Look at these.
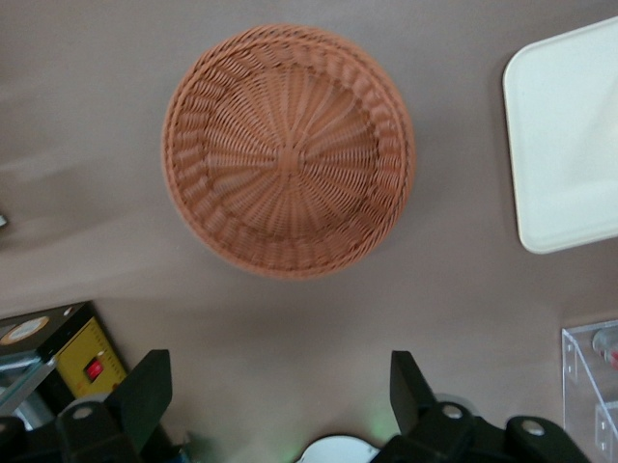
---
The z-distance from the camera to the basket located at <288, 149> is 469 millimetres.
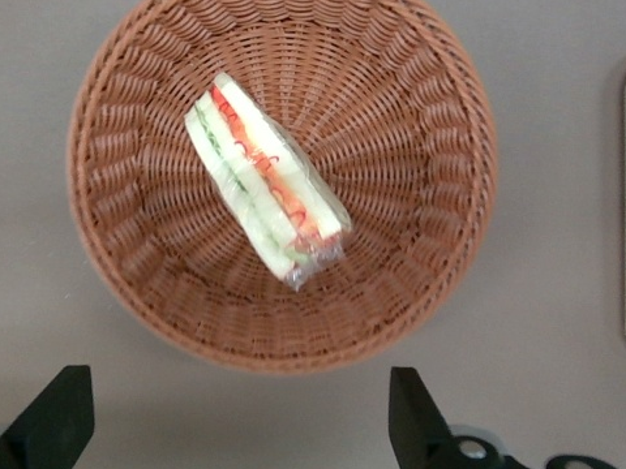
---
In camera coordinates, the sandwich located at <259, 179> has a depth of 297 millimetres.
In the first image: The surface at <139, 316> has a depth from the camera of 593 millimetres.
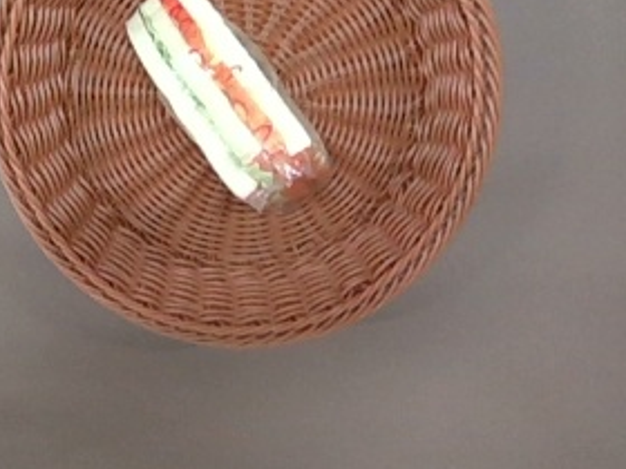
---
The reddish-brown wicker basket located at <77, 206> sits 532 millimetres from the camera.
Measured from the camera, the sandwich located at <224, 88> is 453 millimetres away.
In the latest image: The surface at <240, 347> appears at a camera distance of 537 millimetres.
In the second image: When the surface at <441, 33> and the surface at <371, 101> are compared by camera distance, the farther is the surface at <371, 101>.
